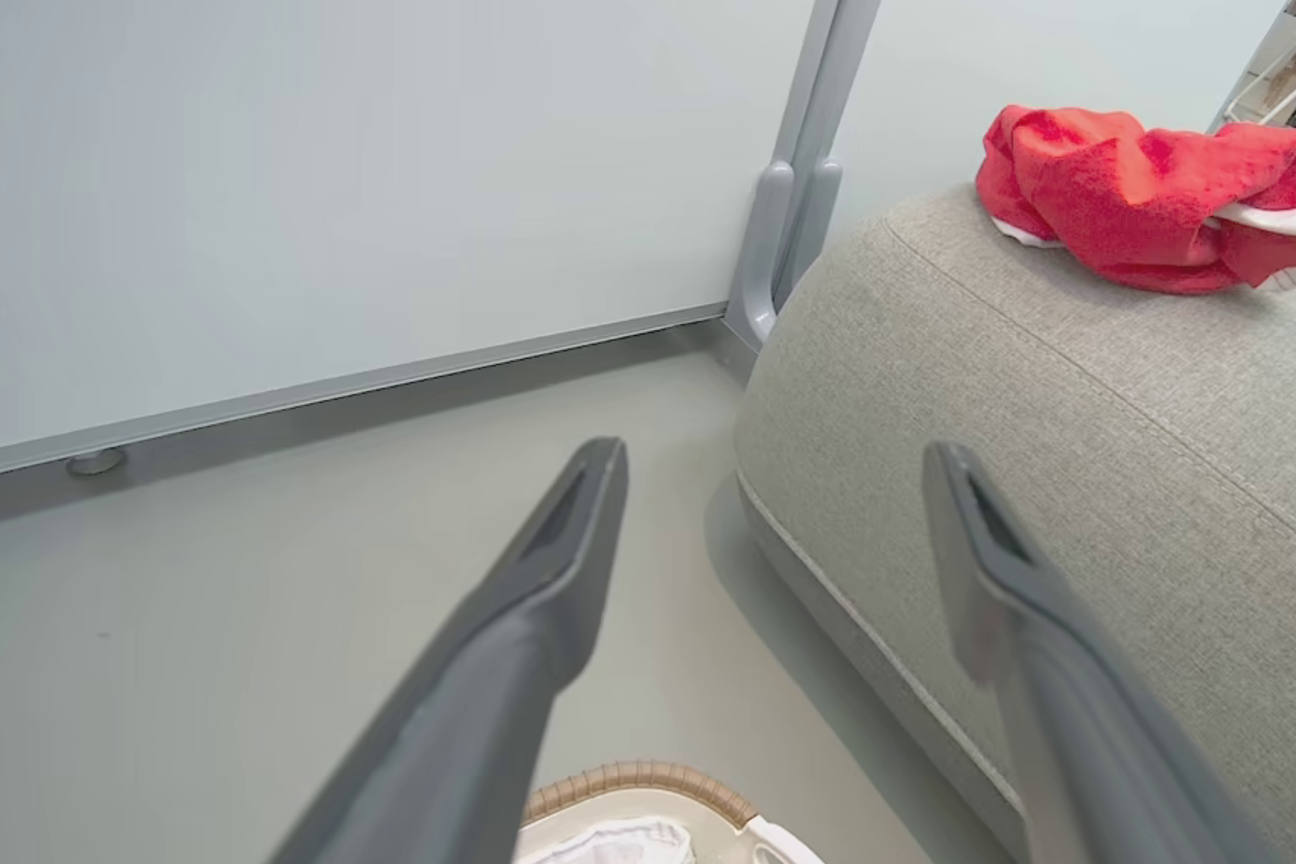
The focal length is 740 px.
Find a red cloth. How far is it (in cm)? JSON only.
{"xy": [1194, 213], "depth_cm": 34.1}
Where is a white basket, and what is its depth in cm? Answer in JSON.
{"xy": [741, 844], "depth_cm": 33.1}
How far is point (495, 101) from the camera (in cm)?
50.8
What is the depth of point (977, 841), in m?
0.50
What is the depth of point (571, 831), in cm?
33.1
